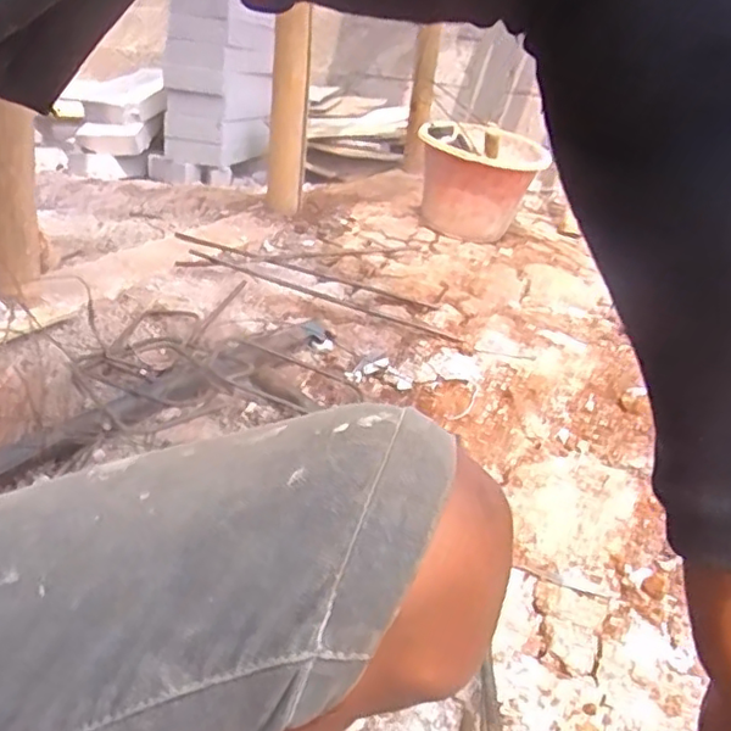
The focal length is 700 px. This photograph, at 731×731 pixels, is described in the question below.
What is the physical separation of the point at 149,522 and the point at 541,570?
564mm

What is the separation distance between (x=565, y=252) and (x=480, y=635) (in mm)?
1369

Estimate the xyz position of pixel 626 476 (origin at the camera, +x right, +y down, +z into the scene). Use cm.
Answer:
(30.4, 12.9, 83.4)

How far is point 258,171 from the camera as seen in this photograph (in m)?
2.356

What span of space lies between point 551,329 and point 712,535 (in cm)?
96.4

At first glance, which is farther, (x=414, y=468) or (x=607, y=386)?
(x=607, y=386)

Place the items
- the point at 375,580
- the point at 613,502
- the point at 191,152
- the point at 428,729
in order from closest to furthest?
the point at 375,580 → the point at 428,729 → the point at 613,502 → the point at 191,152

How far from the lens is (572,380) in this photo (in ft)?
3.271

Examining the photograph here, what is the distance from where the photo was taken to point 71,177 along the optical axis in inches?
87.86

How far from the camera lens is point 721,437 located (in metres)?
0.188

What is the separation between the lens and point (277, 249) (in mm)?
1377

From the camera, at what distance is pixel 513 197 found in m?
1.411

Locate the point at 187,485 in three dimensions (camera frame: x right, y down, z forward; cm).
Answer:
(-6.5, 4.4, 25.7)

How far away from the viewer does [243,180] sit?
232.8 cm

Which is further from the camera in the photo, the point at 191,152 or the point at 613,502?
the point at 191,152

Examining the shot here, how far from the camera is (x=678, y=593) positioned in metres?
0.709

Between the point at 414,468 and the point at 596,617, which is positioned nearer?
the point at 414,468

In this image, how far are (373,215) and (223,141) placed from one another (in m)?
0.884

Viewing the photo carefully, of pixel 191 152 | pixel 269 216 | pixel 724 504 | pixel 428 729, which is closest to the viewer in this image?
pixel 724 504

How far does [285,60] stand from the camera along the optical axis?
1.426 meters

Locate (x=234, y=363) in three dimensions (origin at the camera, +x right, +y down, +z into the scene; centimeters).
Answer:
(-16.3, -0.3, 87.0)

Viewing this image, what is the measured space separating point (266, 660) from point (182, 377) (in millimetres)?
656

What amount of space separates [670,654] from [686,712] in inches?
2.13
